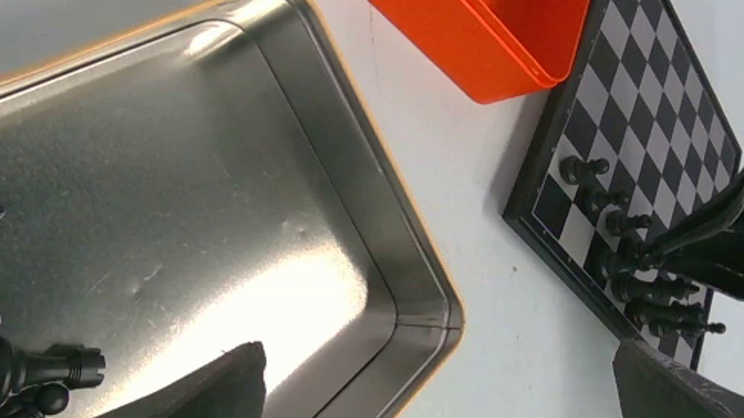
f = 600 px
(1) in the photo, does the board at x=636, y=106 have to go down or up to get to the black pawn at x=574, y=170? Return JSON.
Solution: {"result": "down"}
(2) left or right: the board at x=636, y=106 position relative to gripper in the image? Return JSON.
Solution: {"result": "right"}
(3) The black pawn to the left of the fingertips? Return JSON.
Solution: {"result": false}
